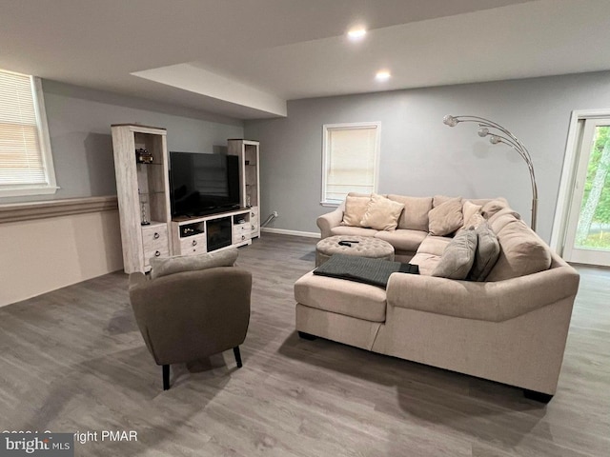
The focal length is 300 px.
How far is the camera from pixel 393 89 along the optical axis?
4.64 meters

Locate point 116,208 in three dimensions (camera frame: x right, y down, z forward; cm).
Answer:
(-233, -25, 376)

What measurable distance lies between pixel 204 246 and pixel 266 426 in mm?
3138

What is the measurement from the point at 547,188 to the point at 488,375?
3.51 metres

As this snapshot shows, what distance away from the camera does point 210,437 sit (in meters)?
1.51

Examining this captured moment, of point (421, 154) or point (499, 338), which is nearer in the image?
point (499, 338)

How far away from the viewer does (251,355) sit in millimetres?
2166

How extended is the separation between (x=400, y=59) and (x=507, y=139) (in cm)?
200

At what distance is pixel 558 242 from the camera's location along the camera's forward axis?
14.1 feet

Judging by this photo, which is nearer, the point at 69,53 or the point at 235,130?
the point at 69,53

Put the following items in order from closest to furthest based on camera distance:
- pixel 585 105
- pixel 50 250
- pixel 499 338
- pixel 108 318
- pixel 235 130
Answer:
pixel 499 338
pixel 108 318
pixel 50 250
pixel 585 105
pixel 235 130

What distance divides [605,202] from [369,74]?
3.52 metres

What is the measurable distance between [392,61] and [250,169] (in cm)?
311

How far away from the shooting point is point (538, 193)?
165 inches

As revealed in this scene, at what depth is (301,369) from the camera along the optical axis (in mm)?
2020

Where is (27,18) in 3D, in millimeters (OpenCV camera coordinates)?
(-1643, -1243, 1796)

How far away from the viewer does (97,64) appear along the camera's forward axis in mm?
2625

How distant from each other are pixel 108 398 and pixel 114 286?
1.93 metres

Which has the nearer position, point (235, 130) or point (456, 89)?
point (456, 89)

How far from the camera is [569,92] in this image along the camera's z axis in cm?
385

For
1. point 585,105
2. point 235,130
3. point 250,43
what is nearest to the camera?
point 250,43

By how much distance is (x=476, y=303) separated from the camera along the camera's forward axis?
1733 millimetres

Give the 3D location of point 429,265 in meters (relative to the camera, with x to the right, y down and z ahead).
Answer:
(1.13, 0.33, 2.75)
